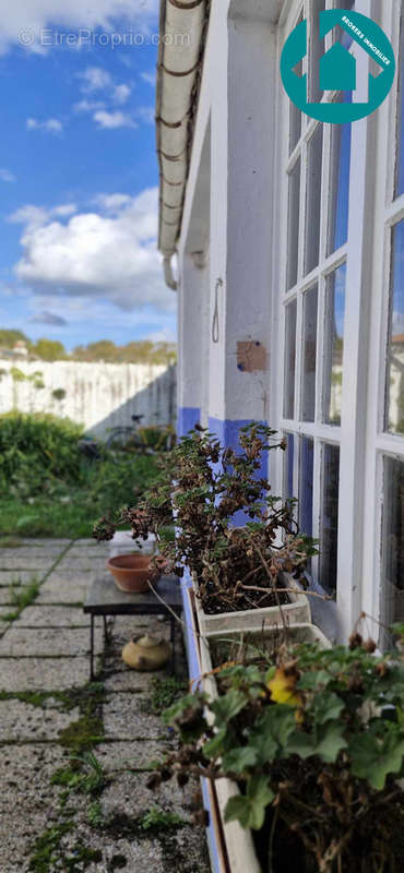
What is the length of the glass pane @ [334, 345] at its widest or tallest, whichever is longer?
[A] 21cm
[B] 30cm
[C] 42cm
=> B
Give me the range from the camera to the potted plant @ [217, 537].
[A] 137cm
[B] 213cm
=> A
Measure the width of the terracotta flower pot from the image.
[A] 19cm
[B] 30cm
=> A
